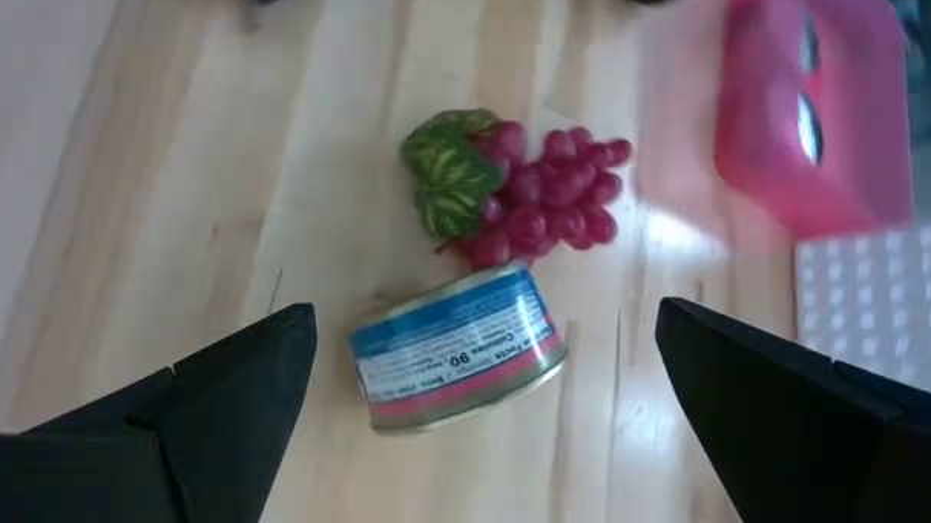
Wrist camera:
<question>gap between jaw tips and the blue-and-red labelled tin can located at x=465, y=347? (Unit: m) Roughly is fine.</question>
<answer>0.06</answer>
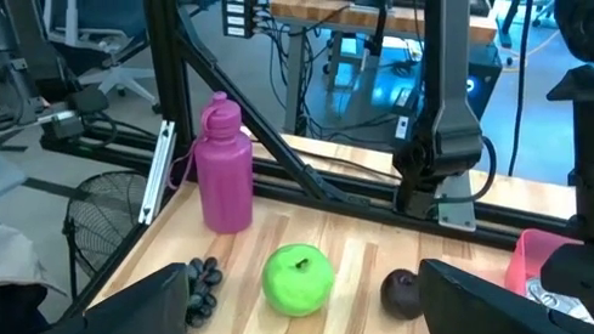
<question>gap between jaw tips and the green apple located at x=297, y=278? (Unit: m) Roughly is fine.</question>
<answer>0.32</answer>
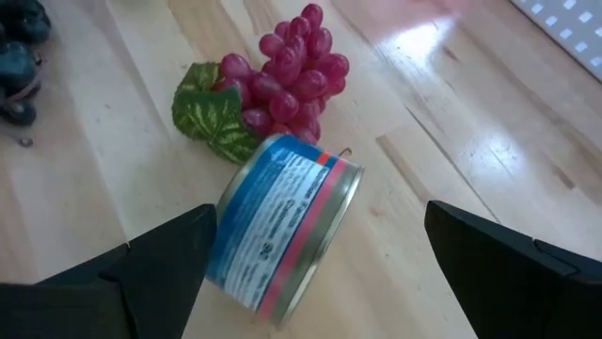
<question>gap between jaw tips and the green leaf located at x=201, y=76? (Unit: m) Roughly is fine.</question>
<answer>0.12</answer>
